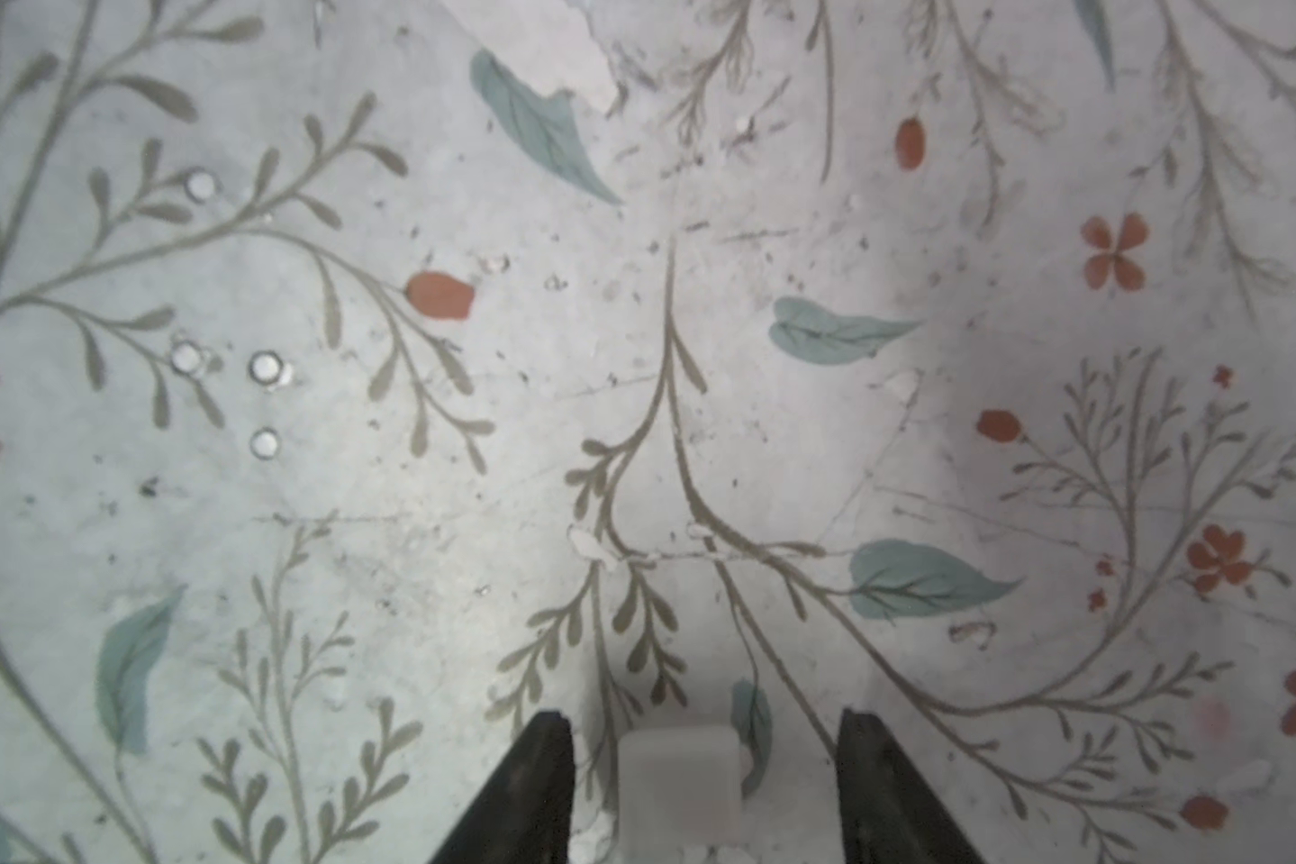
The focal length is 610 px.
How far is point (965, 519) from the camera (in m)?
0.110
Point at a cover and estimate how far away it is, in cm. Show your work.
Position in the image: (683, 782)
Edges: (618, 787), (741, 783)
Span in pixels = √((741 - 618)² + (787 - 783)²) = 123 px
Real span ≈ 2.2 cm
Distance = focal length · real span / span in pixels = 610 · 2.2 / 123 = 10.9 cm
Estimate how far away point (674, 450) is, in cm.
10.6
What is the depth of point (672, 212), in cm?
10.4
